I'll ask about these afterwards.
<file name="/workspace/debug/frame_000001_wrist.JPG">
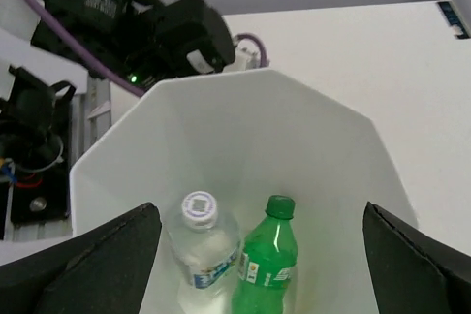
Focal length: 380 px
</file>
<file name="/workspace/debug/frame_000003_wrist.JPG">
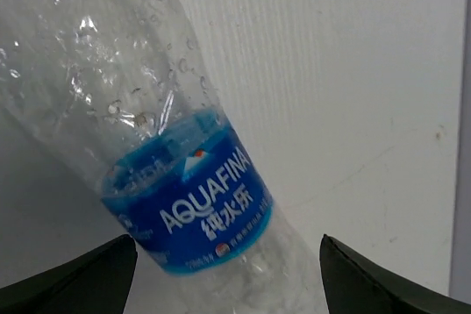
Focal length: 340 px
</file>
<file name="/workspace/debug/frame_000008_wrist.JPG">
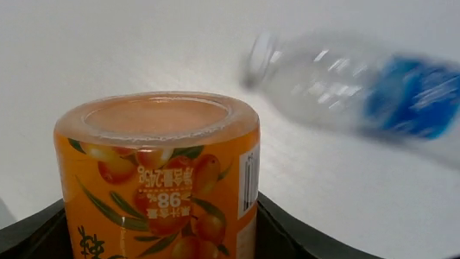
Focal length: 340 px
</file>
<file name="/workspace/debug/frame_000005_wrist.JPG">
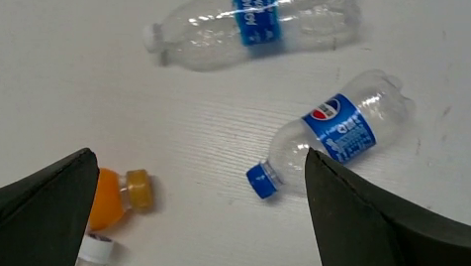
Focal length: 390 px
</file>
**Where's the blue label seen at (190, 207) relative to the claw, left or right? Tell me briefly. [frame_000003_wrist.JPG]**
Left, as far as I can tell.

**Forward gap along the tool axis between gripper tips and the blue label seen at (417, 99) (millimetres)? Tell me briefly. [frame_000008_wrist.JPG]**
Around 96 millimeters forward.

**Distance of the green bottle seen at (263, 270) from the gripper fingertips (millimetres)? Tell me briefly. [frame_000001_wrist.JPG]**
About 244 millimeters from the green bottle seen at (263, 270).

